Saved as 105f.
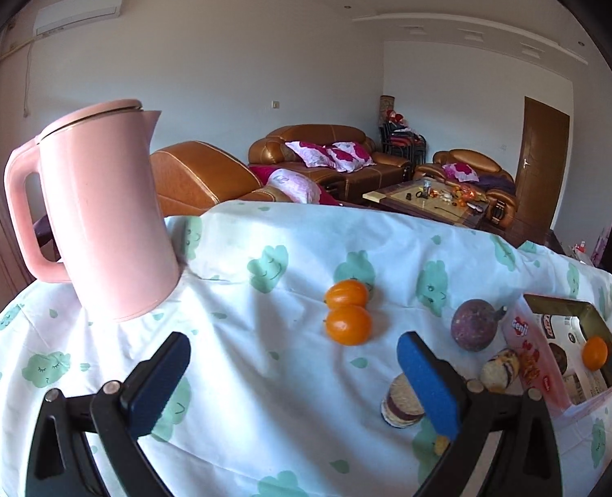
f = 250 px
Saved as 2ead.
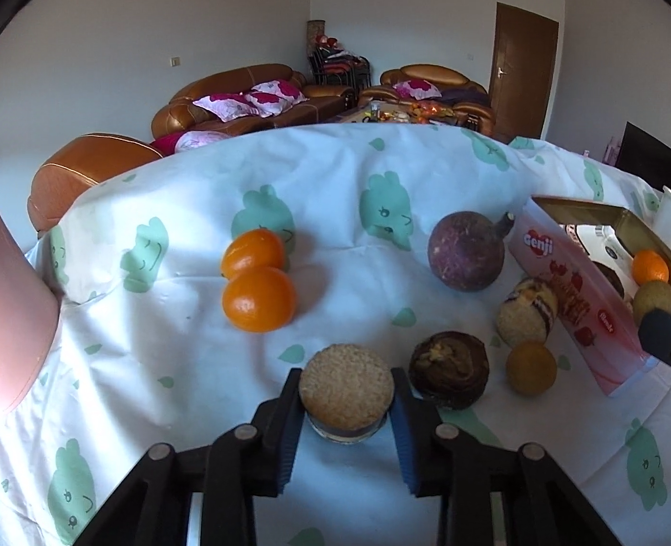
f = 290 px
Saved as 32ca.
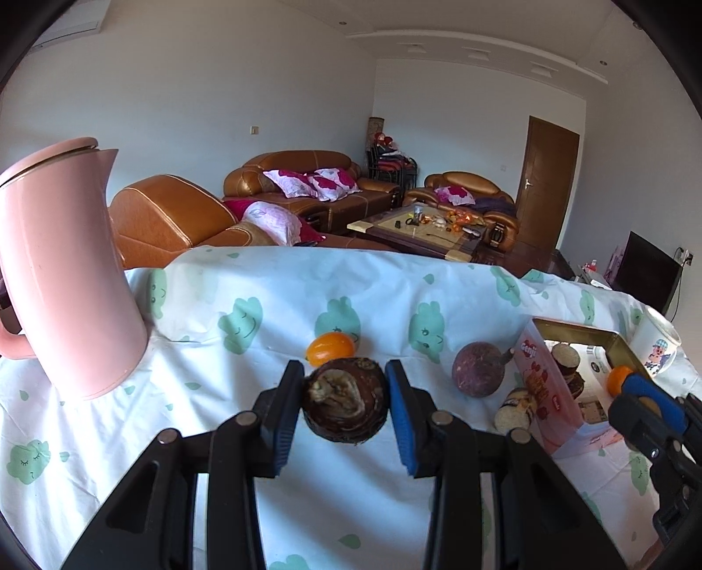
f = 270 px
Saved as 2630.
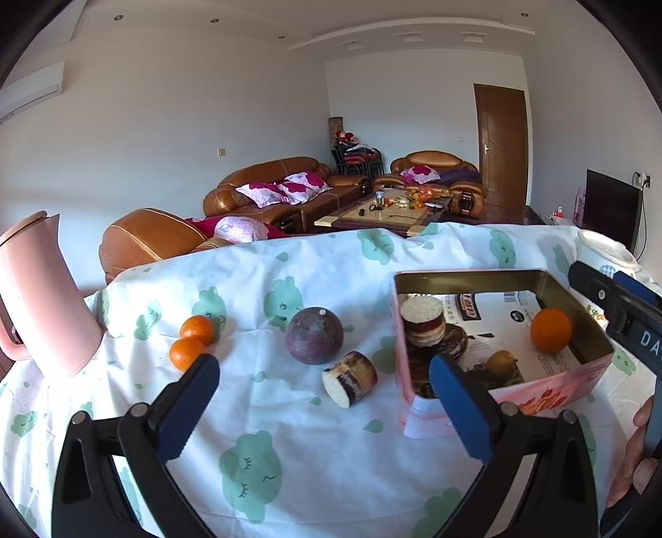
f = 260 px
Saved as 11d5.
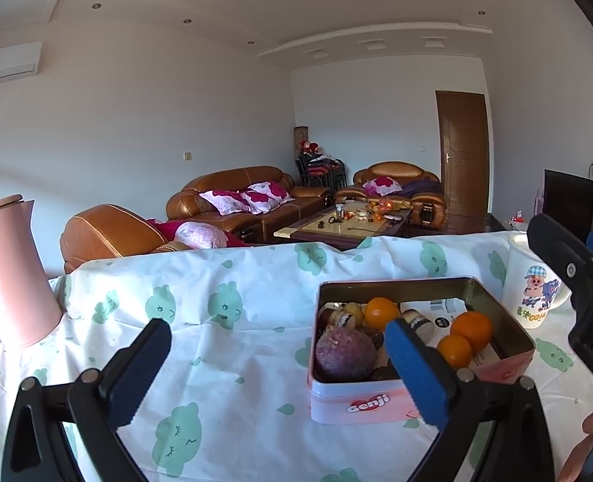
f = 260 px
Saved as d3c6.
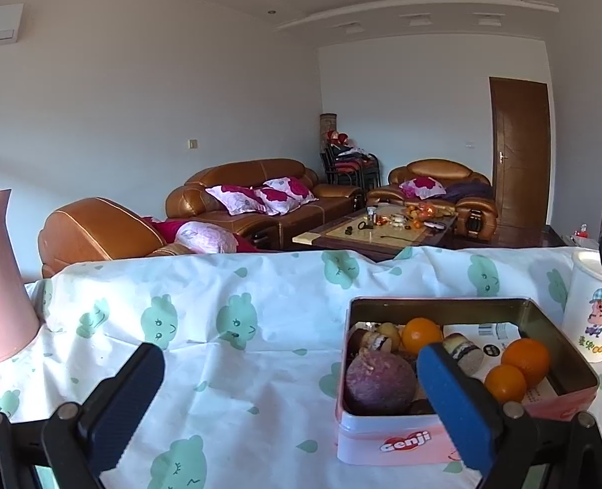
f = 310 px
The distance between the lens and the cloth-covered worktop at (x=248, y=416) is 8in.
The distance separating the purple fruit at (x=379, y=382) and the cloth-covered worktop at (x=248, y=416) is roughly 4in.
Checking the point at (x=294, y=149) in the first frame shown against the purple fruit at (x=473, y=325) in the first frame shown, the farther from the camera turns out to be the point at (x=294, y=149) in the first frame shown.
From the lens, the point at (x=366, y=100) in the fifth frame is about 151in away.
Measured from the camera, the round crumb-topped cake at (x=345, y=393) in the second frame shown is 4in away.
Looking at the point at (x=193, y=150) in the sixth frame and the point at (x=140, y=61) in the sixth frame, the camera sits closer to the point at (x=140, y=61) in the sixth frame.
